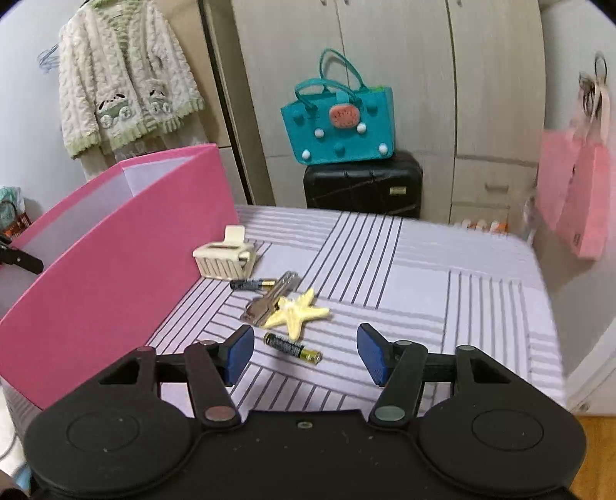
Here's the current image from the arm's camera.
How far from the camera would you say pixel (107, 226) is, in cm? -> 17.7 centimeters.
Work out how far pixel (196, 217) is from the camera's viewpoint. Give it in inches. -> 10.5 inches.
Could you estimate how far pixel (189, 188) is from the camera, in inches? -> 9.8 inches.
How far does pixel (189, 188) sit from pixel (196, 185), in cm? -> 0.9 centimeters.
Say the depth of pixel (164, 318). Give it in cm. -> 24.3 centimeters.
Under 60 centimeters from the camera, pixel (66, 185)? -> No.
